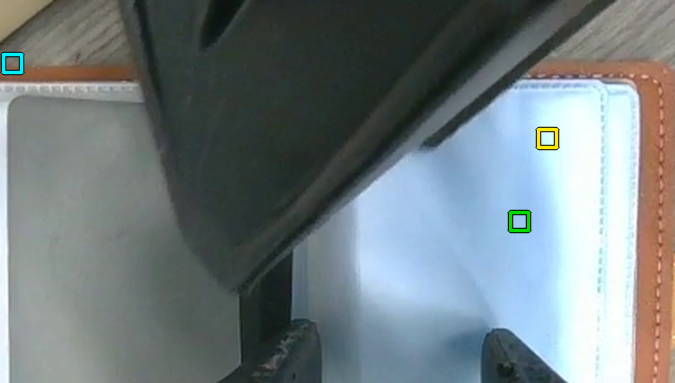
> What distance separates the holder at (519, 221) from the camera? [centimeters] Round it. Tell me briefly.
The holder at (519, 221) lies at roughly 15 centimetres from the camera.
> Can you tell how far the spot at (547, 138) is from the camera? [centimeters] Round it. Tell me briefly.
The camera sees the spot at (547, 138) at a depth of 15 centimetres.
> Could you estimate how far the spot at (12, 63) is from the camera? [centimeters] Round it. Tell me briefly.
Along the camera's viewing axis, the spot at (12, 63) is 16 centimetres out.
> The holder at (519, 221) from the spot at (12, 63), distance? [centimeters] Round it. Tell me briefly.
From the holder at (519, 221) to the spot at (12, 63) it is 11 centimetres.
